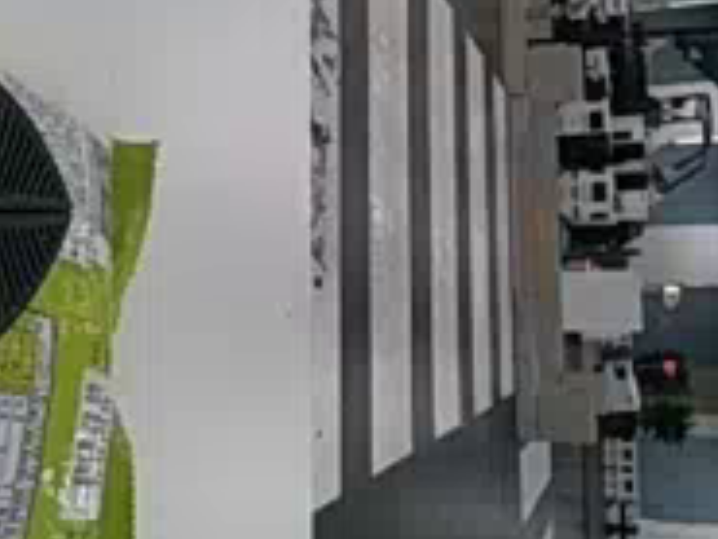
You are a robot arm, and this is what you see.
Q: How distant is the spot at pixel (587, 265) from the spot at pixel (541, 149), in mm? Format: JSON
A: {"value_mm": 1922}
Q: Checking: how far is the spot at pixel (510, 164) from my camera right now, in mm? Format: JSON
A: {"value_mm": 6429}
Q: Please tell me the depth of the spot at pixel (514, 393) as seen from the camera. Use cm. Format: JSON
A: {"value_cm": 622.2}
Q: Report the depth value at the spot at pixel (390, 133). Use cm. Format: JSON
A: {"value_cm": 339.0}
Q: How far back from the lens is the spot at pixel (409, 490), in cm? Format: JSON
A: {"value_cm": 353.2}
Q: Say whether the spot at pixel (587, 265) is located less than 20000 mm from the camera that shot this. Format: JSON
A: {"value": true}
